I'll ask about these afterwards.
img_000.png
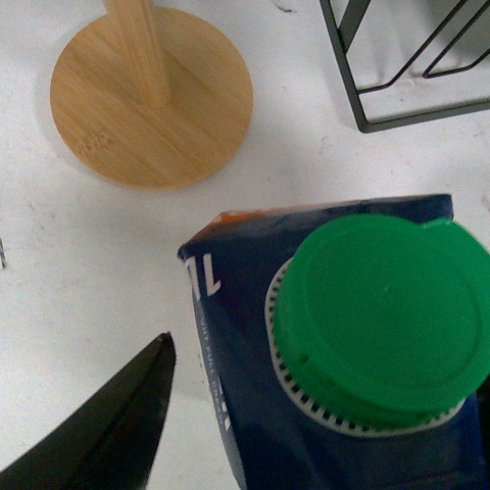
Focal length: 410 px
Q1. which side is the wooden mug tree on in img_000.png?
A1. Left.

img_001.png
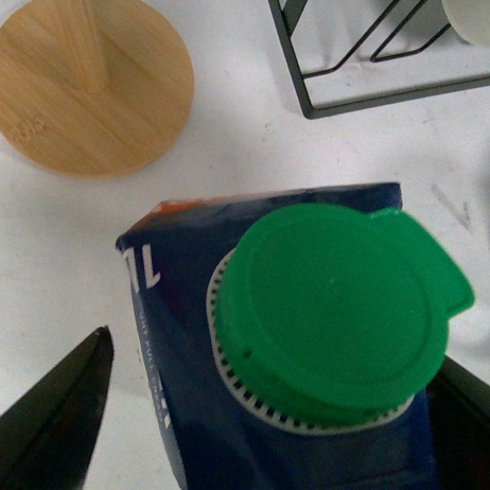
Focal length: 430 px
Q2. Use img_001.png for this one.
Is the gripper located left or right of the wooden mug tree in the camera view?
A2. Right.

